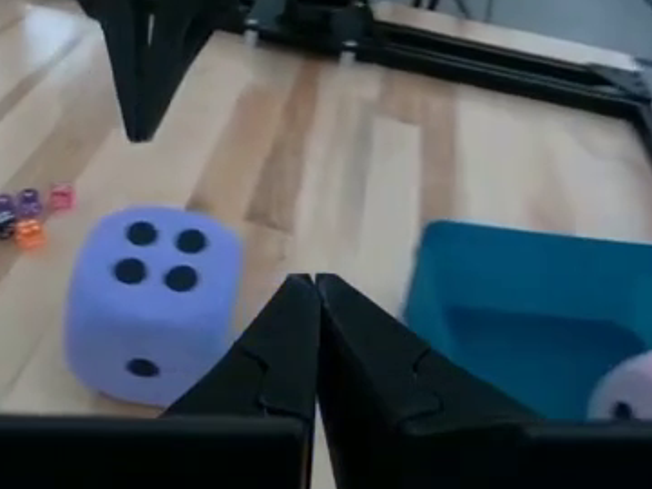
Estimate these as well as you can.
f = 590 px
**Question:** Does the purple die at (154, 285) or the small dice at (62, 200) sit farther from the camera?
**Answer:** The more distant is the small dice.

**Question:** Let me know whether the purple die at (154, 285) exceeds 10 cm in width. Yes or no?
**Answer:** no

